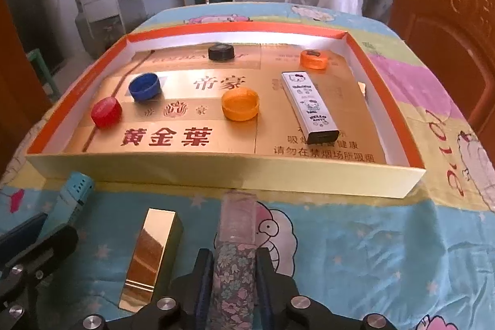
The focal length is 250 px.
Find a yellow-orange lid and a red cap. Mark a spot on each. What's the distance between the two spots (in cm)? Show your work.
Yellow-orange lid: pixel (241, 104), depth ≈ 18.9 cm
Red cap: pixel (107, 111), depth ≈ 19.4 cm
Gap across the image ≈ 12.0 cm
Depth gap = 19.4 − 18.9 = 0.5 cm
Distance = √(gap across the image² + depth gap²) = √(12.0² + 0.5²) = 12.0 cm
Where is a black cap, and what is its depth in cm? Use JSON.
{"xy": [219, 52], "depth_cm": 24.1}
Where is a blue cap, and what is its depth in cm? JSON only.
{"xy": [145, 86], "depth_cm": 20.8}
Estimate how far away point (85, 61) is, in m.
1.85
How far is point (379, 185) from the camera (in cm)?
13.7
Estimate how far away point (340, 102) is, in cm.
19.8
